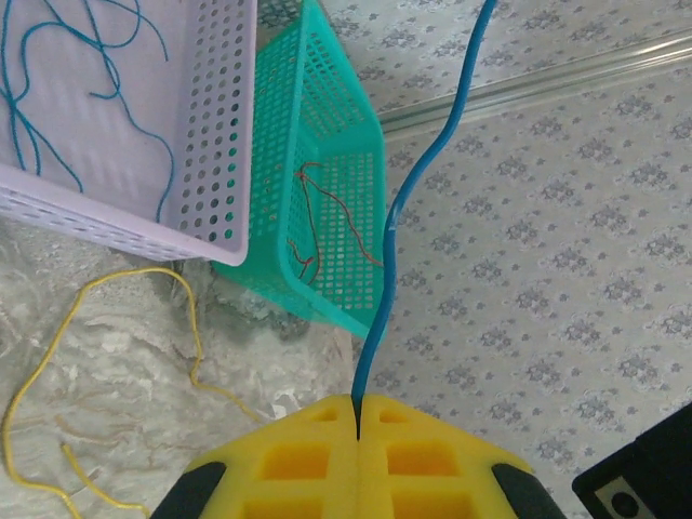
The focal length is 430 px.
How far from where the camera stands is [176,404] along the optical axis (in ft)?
1.156

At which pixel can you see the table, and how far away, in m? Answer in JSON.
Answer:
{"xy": [119, 368], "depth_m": 0.308}

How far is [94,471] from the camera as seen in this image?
0.280 metres

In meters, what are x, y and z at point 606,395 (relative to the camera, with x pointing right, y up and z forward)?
(0.382, -0.202, 0.629)

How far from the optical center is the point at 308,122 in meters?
0.634

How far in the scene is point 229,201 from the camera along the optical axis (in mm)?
355

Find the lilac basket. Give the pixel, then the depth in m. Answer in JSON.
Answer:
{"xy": [216, 130], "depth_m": 0.374}

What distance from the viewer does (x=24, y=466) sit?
243 mm

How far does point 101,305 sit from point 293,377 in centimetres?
27.5

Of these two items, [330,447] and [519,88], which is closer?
[330,447]

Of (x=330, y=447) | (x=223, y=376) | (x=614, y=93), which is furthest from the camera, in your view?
(x=614, y=93)

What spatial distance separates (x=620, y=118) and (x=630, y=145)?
49 millimetres

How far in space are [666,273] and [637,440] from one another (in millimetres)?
643

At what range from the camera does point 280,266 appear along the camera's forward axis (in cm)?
35.0

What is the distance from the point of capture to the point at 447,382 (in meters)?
0.721

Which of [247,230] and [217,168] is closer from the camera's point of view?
[247,230]

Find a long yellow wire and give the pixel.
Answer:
[140, 270]

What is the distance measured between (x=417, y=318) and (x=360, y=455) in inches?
27.79

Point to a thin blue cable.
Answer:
[389, 238]

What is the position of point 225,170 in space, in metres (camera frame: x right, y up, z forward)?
(-0.107, 0.076, 0.359)

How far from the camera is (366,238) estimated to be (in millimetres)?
617
